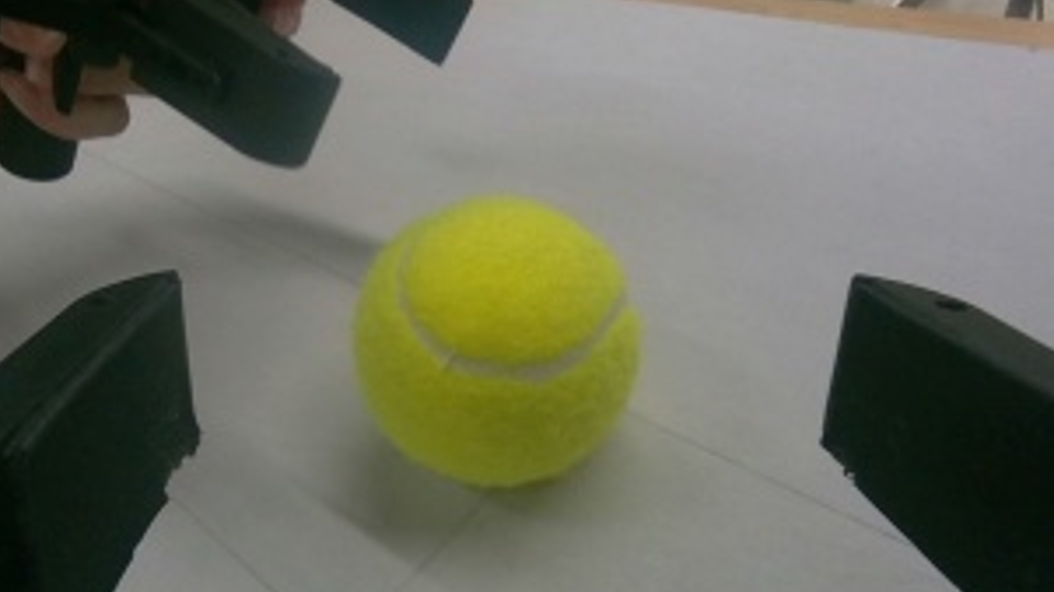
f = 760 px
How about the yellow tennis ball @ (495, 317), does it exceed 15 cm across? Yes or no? No
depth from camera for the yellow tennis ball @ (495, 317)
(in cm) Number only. 15.1
